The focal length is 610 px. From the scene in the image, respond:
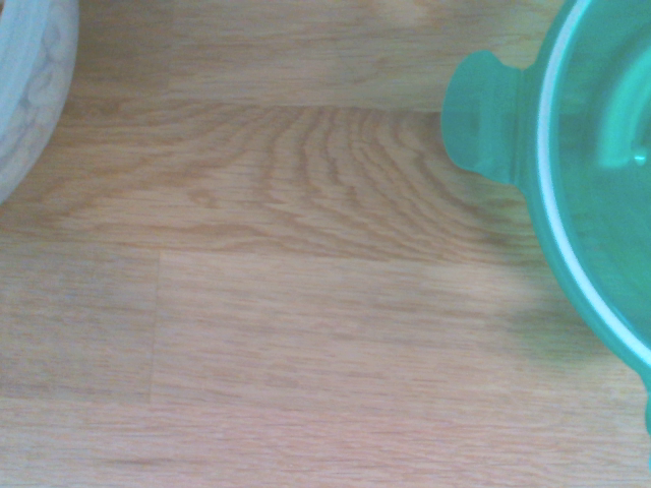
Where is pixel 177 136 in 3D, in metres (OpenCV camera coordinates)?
(-0.048, -0.033, 0.200)

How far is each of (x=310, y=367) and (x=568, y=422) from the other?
8.1 cm

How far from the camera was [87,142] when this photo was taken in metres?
0.201

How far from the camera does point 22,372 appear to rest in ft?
0.642

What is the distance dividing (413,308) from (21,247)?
0.414 ft

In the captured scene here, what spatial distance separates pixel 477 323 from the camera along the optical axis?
0.194 m

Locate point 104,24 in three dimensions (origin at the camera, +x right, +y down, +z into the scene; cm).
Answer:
(-7.3, -7.0, 20.4)

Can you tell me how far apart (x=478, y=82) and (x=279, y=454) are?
12.8cm

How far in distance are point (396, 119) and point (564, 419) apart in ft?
0.352

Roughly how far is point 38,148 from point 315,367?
102mm

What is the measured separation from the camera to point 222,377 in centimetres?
19.4

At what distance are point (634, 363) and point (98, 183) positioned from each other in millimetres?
166

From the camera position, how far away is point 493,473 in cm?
19.1

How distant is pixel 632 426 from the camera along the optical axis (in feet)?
0.629

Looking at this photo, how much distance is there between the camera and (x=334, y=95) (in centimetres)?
20.1

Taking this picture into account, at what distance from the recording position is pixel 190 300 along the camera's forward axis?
19.6 centimetres

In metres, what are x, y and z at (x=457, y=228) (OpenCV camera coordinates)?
(0.041, -0.003, 0.196)

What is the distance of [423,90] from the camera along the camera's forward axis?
200 mm
